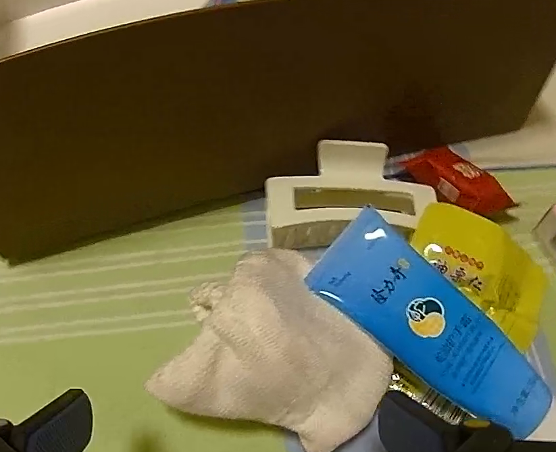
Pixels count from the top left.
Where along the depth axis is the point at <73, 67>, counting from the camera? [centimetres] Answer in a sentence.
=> Its depth is about 16.5 centimeters.
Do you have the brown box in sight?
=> yes
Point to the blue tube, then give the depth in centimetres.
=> <426, 326>, 20.5 centimeters
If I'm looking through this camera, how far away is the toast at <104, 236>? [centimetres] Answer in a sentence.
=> I can't tell, because I don't see any toast.
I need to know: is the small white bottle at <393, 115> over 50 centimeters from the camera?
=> The camera can't see the small white bottle from here.
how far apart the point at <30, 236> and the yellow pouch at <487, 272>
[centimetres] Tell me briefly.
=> Estimated: 22.4 centimeters.
